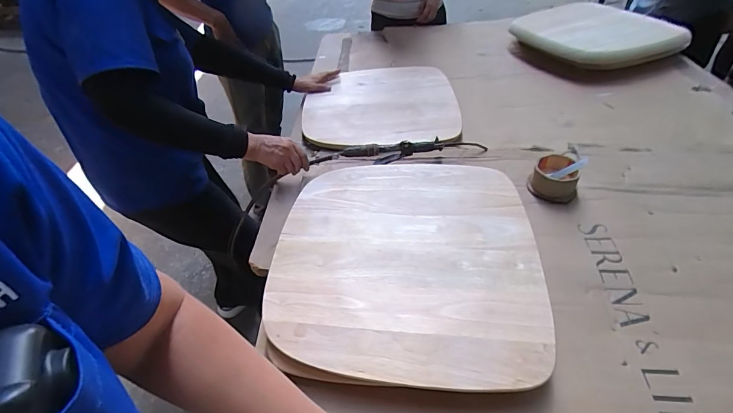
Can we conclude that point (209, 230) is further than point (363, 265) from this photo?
Yes

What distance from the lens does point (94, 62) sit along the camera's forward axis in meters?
0.689

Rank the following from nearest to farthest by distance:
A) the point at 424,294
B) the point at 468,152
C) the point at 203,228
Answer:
the point at 424,294 < the point at 468,152 < the point at 203,228

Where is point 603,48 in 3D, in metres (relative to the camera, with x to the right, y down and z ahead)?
(0.661, -0.441, 1.108)

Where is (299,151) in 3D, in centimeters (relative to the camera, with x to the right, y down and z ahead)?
(-14.6, -11.8, 83.0)

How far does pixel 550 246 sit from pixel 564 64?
0.704 metres

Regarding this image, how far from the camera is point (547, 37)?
3.767ft

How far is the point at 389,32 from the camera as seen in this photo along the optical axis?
1516mm

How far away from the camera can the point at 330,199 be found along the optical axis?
73.2cm

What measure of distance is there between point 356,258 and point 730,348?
1.745ft

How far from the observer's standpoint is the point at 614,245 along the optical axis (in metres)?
0.675

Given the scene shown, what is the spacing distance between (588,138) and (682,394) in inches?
22.71

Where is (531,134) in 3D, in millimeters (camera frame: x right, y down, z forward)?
(435, -191, 1038)

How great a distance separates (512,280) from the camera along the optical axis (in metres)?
0.575

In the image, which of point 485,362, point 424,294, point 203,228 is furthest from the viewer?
point 203,228

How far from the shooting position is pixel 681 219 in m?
0.712

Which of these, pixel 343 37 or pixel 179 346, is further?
pixel 343 37

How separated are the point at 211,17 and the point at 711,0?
5.454 feet

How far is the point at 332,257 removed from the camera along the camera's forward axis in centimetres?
62.8

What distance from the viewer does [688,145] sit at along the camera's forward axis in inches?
33.34

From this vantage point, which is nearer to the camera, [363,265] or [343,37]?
[363,265]

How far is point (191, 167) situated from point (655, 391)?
3.107 feet

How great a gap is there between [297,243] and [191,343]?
0.317 meters
